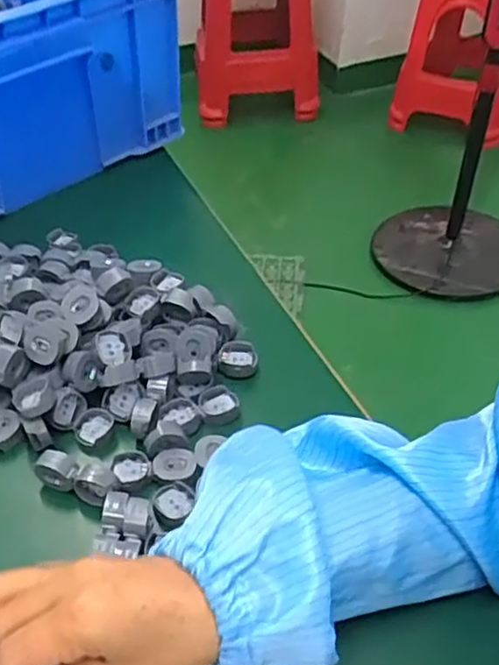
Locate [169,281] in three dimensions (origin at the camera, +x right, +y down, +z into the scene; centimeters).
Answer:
(-6.5, -4.0, 56.3)

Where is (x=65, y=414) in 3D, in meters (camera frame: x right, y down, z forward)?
(-0.129, 0.058, 0.469)

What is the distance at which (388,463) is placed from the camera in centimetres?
38.0

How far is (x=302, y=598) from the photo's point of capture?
0.990 feet

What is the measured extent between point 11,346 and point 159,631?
25.1 cm

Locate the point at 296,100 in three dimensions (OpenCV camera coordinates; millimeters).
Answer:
(144, -720, 2304)

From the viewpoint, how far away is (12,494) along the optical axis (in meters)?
0.439

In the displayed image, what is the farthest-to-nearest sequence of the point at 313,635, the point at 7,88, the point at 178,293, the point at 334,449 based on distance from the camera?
the point at 7,88 > the point at 178,293 > the point at 334,449 > the point at 313,635

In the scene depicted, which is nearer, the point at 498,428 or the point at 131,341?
the point at 498,428

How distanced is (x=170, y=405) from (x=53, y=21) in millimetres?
352

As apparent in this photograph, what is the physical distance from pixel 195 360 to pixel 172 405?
0.117 ft

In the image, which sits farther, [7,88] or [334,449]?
[7,88]

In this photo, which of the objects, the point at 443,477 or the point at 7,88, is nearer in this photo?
the point at 443,477

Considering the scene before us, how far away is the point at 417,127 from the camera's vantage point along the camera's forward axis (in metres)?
2.346

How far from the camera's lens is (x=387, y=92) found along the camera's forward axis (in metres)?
2.434

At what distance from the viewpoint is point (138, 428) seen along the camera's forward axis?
457mm

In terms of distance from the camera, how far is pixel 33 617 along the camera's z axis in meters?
0.298

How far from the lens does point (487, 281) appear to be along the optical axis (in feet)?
5.616

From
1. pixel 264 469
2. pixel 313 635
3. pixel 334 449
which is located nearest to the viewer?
pixel 313 635

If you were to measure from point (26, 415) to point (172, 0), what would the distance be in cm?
44.9

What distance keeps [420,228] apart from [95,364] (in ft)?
5.021

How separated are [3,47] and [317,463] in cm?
42.8

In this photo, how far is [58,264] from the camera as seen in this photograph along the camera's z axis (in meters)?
0.577
